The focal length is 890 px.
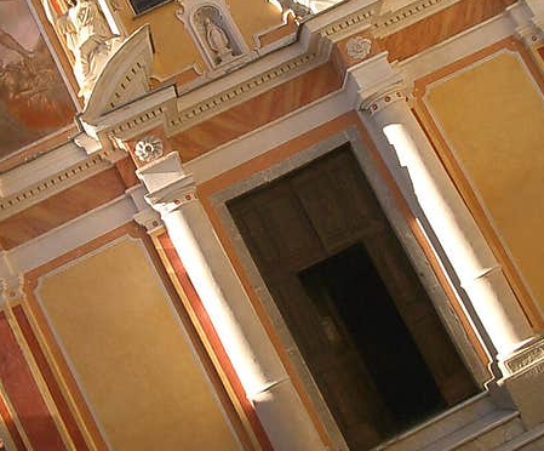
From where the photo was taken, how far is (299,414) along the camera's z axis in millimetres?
8803

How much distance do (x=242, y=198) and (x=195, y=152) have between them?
0.76 m

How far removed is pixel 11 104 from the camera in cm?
1011

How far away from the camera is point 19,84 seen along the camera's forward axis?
10.2m

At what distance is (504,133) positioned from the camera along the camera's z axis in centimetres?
986

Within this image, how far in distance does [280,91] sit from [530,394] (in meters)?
4.06

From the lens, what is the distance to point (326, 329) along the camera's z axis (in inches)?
392

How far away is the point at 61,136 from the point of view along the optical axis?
32.7 ft

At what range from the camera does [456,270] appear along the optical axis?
30.2 ft

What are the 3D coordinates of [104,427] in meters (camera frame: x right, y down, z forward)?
(-1.73, 2.09, 9.31)

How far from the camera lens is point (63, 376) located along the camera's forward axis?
938 cm

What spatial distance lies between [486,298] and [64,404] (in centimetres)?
445

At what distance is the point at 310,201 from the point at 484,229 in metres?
1.90

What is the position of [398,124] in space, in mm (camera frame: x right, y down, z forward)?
(1315, -1058, 9347)

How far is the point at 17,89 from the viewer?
10.1 m

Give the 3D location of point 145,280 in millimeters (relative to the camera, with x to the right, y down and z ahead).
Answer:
(-1352, 590, 9590)

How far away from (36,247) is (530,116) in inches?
220

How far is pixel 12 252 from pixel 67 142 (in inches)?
52.1
